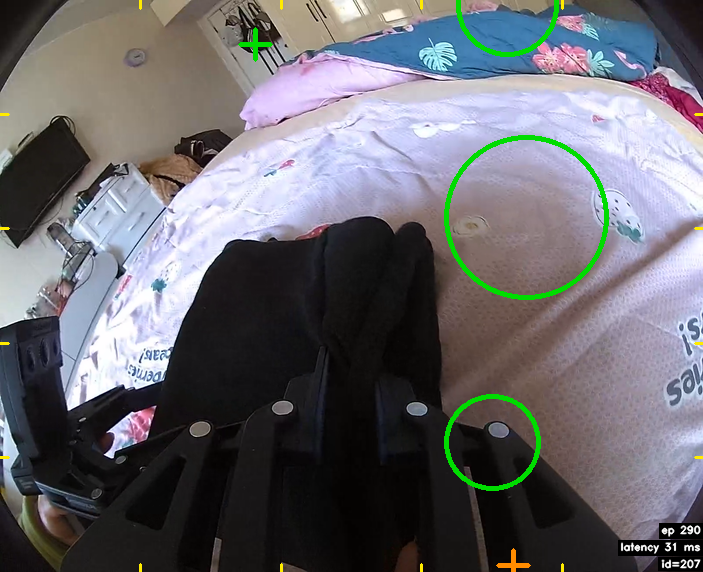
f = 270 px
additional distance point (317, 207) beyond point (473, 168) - 72 mm.
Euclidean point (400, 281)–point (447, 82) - 724 mm.
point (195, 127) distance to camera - 1934 mm.
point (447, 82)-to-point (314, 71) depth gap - 239 mm.
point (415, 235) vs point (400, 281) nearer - Point (400, 281).
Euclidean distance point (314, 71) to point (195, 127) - 1923 mm.
